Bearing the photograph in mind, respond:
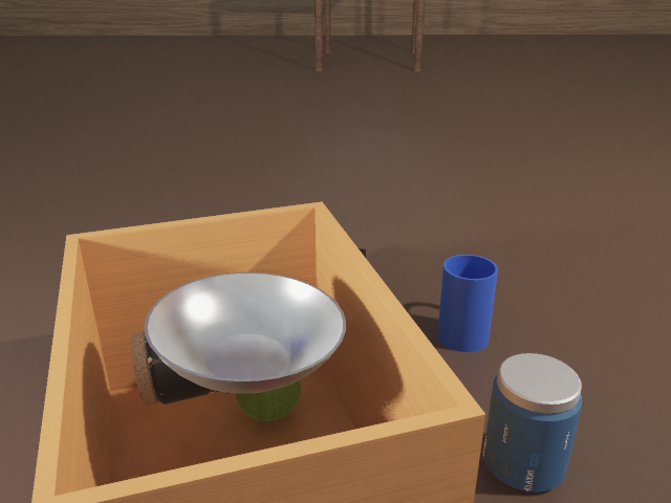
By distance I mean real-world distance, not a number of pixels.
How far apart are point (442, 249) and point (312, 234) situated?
0.423m

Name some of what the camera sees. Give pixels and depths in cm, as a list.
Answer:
- bowl (245, 330): 64.9 cm
- mug (467, 302): 84.6 cm
- jar (532, 421): 62.2 cm

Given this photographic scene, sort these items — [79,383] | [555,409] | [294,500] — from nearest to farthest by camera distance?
[294,500] → [79,383] → [555,409]

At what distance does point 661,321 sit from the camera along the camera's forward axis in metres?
0.950

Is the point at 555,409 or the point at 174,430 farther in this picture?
the point at 174,430

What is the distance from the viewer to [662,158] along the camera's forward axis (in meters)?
1.572

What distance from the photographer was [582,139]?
1.708m

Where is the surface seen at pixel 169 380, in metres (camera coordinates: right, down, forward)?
(-0.166, 0.129, 0.632)

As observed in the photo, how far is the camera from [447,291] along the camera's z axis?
0.860 m

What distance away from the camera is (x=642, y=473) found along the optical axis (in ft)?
2.273

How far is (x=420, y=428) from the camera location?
0.440 m

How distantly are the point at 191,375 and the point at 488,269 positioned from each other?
1.622ft

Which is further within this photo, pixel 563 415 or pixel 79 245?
pixel 79 245

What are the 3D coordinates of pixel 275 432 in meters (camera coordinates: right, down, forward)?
(-0.070, 0.210, 0.740)

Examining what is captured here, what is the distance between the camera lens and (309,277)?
2.685 feet

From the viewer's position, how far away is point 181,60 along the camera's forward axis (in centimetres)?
273.2

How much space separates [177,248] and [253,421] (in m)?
0.223

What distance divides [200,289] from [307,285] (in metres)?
0.109
